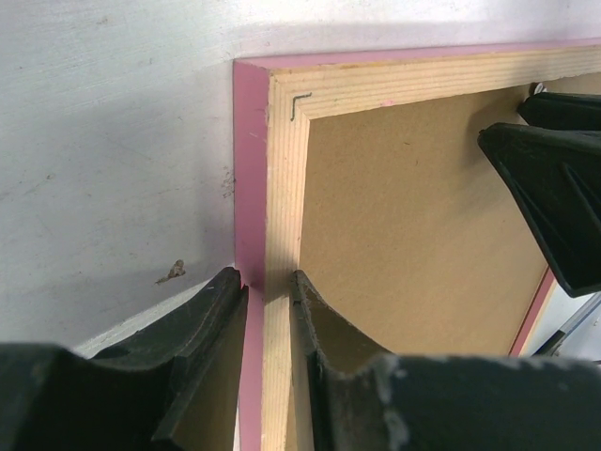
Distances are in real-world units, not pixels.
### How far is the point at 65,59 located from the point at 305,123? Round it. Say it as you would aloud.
Six centimetres.

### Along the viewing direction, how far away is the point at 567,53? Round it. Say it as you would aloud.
Twenty-one centimetres.

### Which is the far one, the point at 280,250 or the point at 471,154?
The point at 471,154.

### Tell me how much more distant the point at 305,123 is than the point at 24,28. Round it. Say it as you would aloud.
Four centimetres.

